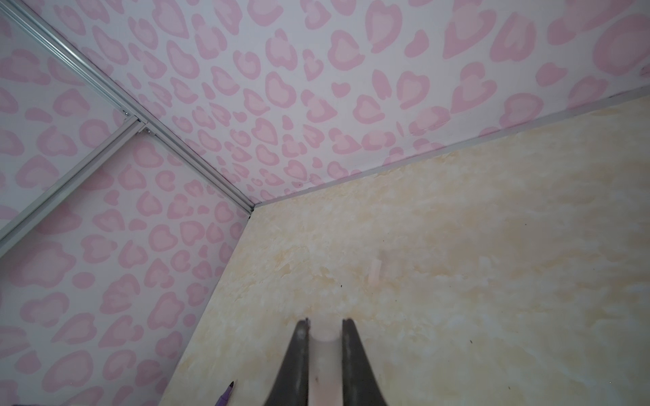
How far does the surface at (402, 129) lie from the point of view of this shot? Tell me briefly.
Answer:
I'd say 47.4 cm.
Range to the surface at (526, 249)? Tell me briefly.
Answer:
Around 28.0 cm.
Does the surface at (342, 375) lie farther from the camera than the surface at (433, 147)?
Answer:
Nope.
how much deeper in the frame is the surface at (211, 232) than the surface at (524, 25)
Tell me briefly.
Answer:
It's 44.1 cm farther away.
